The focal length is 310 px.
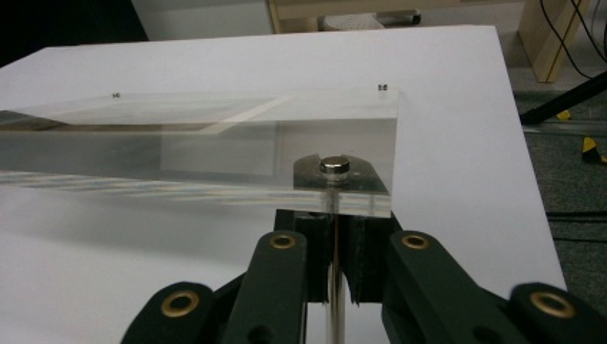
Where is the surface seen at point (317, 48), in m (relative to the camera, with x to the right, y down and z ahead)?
(0.018, -0.155, 0.389)

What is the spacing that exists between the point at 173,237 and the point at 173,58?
1.115 ft

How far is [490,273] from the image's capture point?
0.154 m

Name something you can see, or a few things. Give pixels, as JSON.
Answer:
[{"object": "silver standoff pin", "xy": [334, 166]}]

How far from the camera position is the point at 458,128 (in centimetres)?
23.7

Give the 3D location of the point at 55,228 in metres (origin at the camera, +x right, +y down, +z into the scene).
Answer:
(-0.182, 0.042, 0.227)

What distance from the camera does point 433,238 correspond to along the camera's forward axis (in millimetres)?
73

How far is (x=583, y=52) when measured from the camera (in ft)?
4.133

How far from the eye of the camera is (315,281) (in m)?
0.082

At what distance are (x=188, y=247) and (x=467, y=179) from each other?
18.3cm

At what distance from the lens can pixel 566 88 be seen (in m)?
1.238

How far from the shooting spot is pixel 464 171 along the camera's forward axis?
0.673ft

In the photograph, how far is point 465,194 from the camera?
0.627 feet

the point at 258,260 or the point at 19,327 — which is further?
the point at 19,327

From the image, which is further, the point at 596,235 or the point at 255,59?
the point at 596,235

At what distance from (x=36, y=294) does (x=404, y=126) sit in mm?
273

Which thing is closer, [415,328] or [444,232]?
[415,328]

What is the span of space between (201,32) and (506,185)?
1560 millimetres
